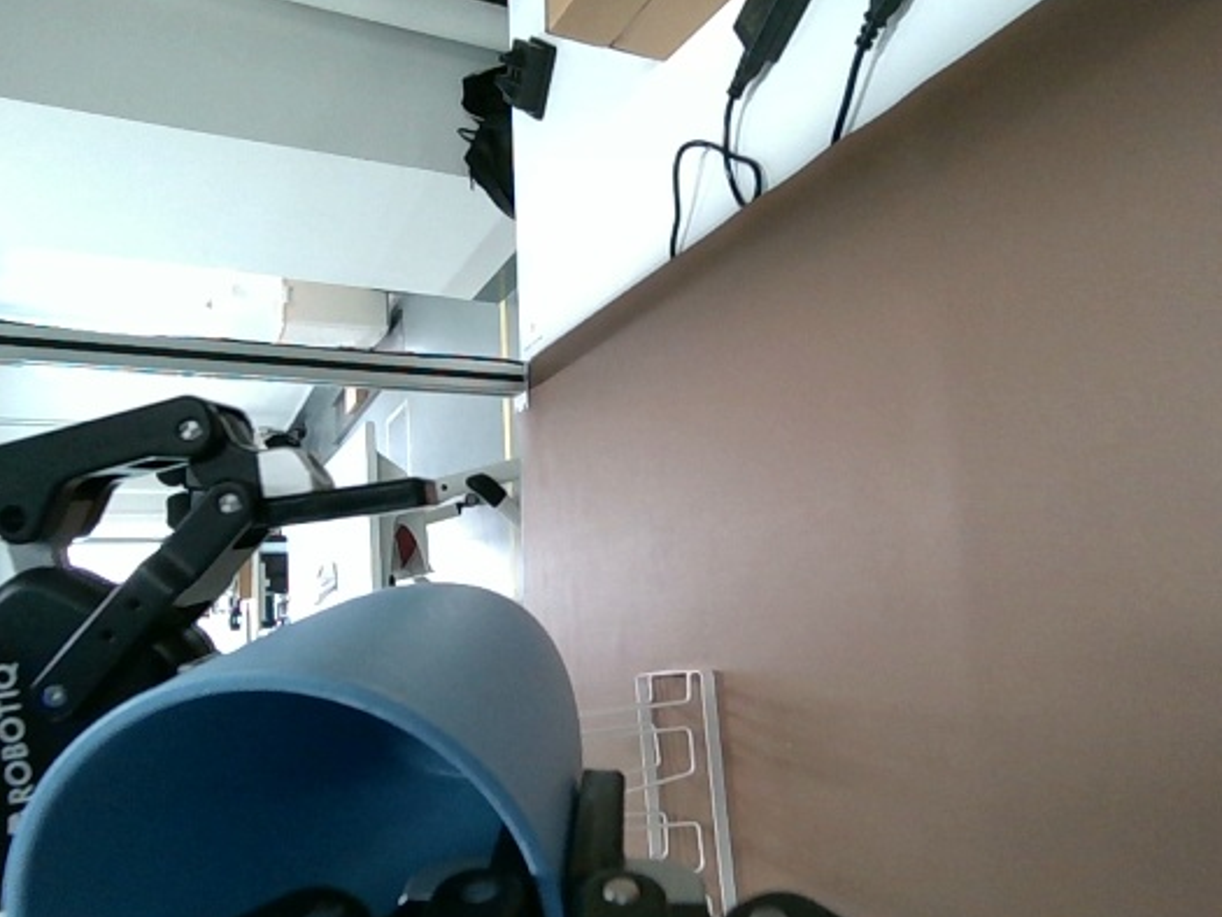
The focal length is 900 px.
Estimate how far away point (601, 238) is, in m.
1.071
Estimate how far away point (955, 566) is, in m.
0.590
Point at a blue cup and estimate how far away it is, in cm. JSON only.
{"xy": [354, 752], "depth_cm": 20.4}
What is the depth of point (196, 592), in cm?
26.4
